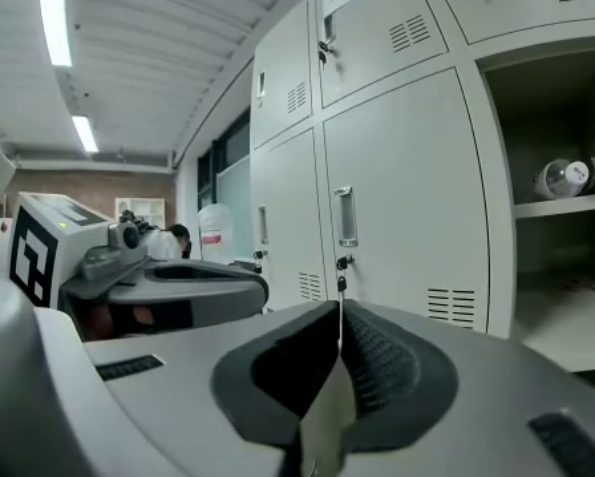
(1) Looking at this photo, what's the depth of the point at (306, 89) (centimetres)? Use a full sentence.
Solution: The point at (306, 89) sits 39.5 centimetres from the camera.
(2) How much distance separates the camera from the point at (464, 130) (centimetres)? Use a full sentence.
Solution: The range from the camera to the point at (464, 130) is 18.0 centimetres.
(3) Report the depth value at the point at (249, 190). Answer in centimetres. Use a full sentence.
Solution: The camera is separated from the point at (249, 190) by 232.2 centimetres.
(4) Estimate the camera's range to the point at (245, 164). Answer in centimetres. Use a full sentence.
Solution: The point at (245, 164) appears at a camera distance of 237.5 centimetres.
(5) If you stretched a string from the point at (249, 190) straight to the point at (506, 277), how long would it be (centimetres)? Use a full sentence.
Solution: The straight-line distance between the point at (249, 190) and the point at (506, 277) is 238.2 centimetres.
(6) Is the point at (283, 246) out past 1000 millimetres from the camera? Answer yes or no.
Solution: no
